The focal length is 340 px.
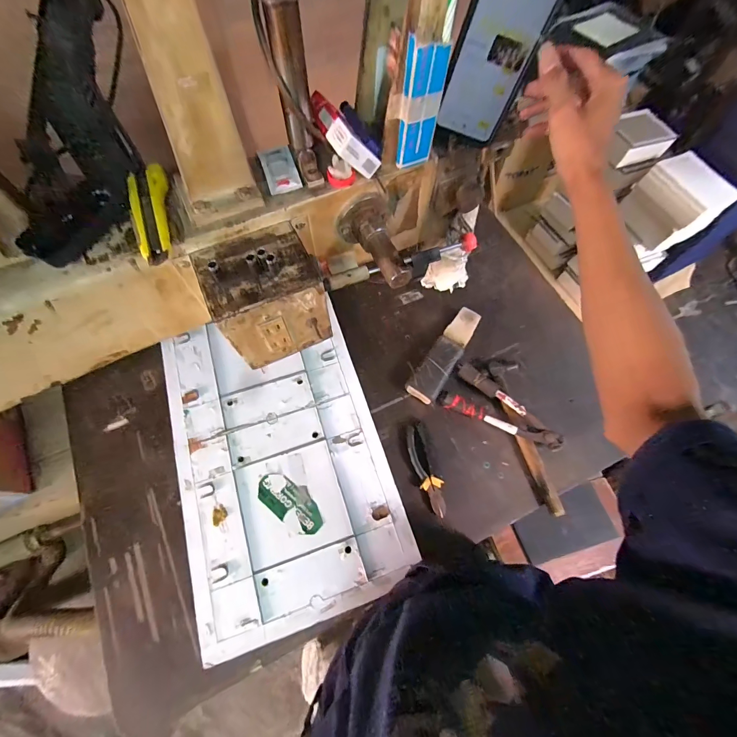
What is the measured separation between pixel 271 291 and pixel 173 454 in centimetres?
40.5

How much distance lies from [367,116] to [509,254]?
1.480 feet

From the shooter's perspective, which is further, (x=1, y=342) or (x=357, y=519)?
(x=357, y=519)

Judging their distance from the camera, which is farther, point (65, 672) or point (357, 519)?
point (65, 672)

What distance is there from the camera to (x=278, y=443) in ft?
1.914

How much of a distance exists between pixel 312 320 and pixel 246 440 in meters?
0.283

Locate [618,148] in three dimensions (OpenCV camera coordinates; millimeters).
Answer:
(908, -799, 1228)

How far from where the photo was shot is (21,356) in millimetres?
383

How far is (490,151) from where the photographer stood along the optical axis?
1.602ft

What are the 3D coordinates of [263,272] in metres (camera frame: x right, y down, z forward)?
(-0.112, -0.101, 0.359)

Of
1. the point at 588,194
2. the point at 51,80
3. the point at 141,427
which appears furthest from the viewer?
the point at 141,427

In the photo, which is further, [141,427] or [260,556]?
[141,427]

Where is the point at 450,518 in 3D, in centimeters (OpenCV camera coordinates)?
(13.4, 24.4, 55.1)

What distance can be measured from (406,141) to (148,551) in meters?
0.681

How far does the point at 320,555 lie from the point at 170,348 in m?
0.464

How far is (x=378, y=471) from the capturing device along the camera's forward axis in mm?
569

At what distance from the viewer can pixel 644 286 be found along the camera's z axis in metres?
0.318

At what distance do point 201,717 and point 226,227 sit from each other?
4.919 ft

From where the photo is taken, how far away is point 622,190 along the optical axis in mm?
1354

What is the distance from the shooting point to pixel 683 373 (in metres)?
0.296

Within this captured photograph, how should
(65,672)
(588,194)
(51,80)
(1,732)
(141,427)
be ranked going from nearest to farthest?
(588,194), (51,80), (141,427), (65,672), (1,732)

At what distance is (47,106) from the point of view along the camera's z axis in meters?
0.422

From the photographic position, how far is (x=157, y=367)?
647 mm
